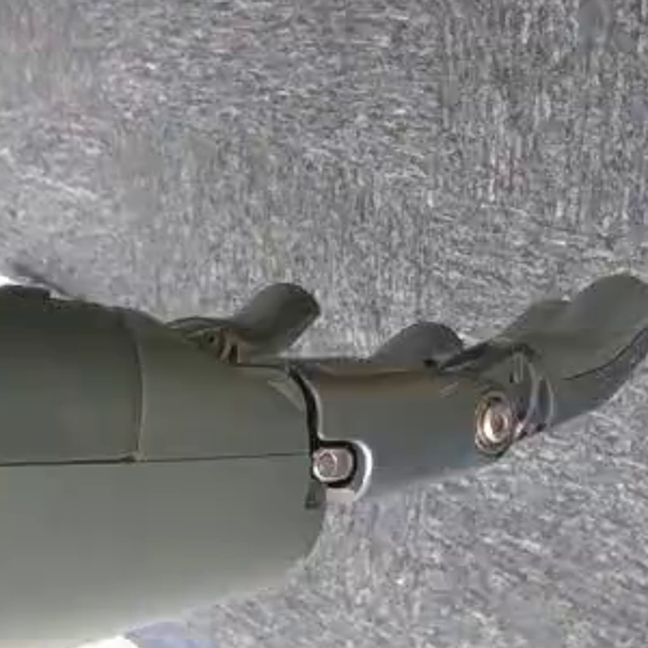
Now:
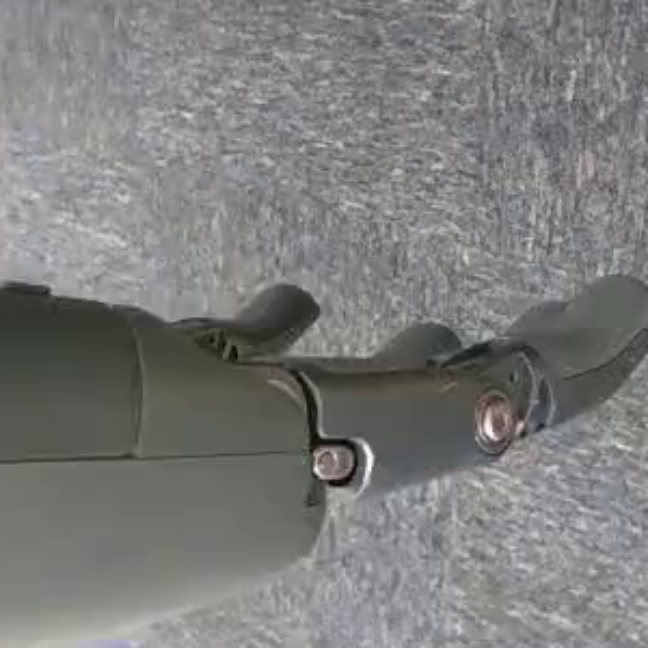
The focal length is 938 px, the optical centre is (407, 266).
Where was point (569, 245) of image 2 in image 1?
[528, 185]
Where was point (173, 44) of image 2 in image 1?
out of view
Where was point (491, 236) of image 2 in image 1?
[454, 179]
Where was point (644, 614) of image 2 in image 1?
[610, 536]
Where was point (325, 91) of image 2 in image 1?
[286, 39]
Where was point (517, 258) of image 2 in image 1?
[479, 199]
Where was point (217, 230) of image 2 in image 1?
[185, 180]
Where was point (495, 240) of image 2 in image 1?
[458, 183]
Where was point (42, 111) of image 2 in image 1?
[5, 65]
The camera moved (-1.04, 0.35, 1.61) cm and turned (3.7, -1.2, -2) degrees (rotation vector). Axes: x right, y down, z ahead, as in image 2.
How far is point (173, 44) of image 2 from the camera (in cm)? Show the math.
In image 1: out of view, so can't triangulate
Estimated depth ~ 90.8 cm
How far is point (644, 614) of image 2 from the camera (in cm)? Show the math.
In image 1: (610, 536)
Lens distortion: small
Without the rotation = (610, 536) rotated by (-3.7, 1.2, 2) degrees = (624, 612)
Disparity in x = 624 - 644 = -20 px
Pixels from centre = 624 - 407 = 217 px
Depth = (focal length * move right - pixels from centre * move ahead) / disparity = (938 * (-1.04) - 217 * 1.61) / (-20) = (-975.52 - 349.37) / (-20) = -1324.89 / (-20) = 66.2 cm
